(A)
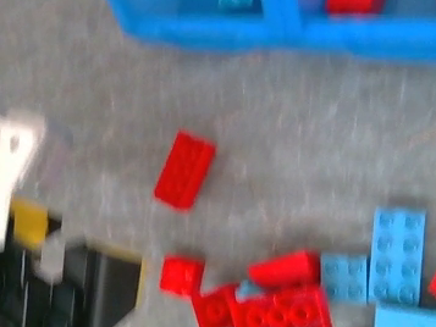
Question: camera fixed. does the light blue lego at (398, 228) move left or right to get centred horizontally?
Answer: left

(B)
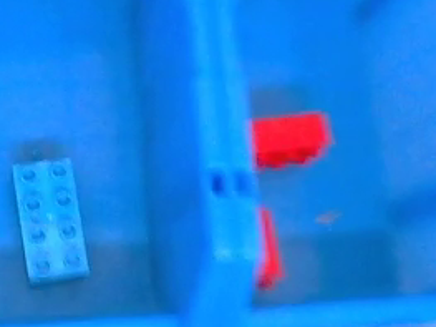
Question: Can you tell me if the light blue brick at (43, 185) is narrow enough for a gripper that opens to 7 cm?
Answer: Yes.

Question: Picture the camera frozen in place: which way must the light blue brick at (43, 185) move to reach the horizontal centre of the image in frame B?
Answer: right

